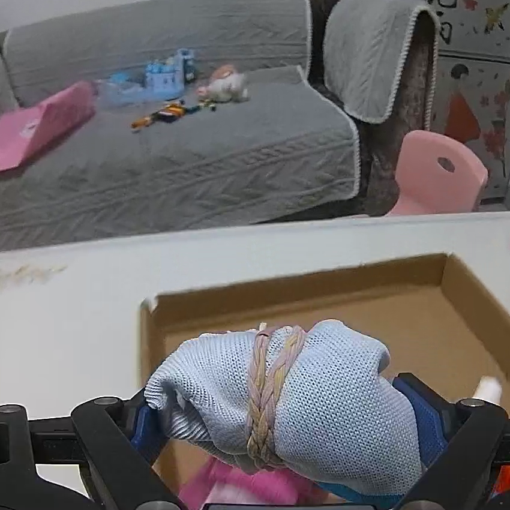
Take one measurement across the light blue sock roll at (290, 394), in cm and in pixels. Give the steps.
True span ≈ 3.9 cm
Edges: (276, 467), (304, 331)
Span in the image = √((304 − 276)² + (467 − 331)²) = 139 px
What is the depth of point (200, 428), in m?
0.116
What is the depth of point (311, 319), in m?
0.453
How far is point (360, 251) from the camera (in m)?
0.560
